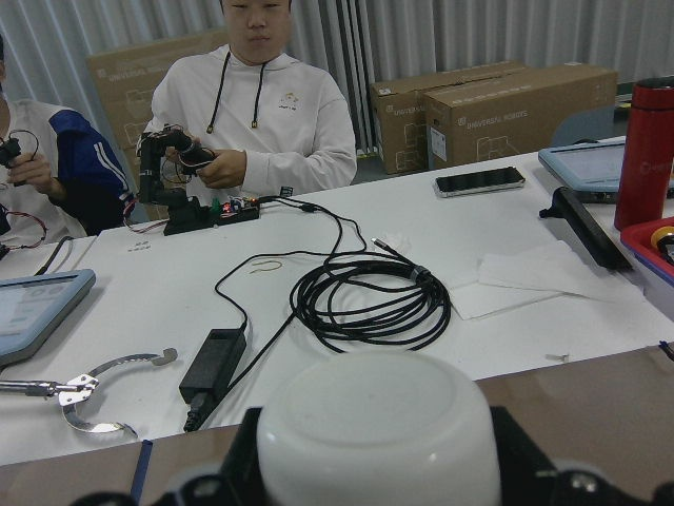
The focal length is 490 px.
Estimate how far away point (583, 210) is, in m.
0.764
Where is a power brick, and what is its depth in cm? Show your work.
Pixel: (211, 363)
Edge pixels: (191, 365), (228, 386)
Apparent size = √((228 - 191)² + (386 - 365)²) = 43 px
Physical size ≈ 5.3 cm
Distance = focal length × physical size / apparent size = 490 × 5.3 / 43 = 60.4 cm
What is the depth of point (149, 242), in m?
0.992
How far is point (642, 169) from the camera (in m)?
0.699
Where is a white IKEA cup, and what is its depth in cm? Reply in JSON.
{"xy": [378, 431], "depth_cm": 10.9}
